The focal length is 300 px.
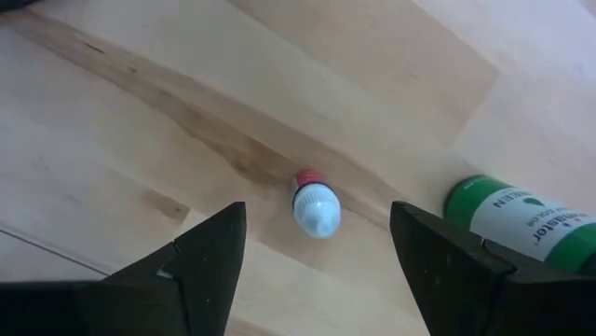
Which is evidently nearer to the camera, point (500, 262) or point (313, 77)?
point (500, 262)

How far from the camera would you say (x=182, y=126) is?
13.5 cm

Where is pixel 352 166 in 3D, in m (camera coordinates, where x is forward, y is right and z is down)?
(0.148, 0.027, -0.001)

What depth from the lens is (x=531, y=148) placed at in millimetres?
155

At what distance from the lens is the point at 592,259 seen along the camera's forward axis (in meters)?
0.091

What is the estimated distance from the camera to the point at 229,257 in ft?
0.278

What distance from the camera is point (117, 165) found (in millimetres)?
137

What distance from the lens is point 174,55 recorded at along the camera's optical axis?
128mm

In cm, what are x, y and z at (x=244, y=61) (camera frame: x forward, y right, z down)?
(13.1, -2.3, -4.6)

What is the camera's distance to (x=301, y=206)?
11.4 centimetres

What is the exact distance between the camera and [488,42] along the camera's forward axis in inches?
5.52

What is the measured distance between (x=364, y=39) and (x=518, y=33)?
74mm

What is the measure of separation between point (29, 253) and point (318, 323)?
0.148 m

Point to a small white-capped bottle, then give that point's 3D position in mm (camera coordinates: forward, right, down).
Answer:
(315, 207), at (109, 7, 14)

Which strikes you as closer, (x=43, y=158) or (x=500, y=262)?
(x=500, y=262)

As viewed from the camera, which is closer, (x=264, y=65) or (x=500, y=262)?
(x=500, y=262)

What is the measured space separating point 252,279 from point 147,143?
0.278 ft

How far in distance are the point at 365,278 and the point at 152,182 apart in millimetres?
120
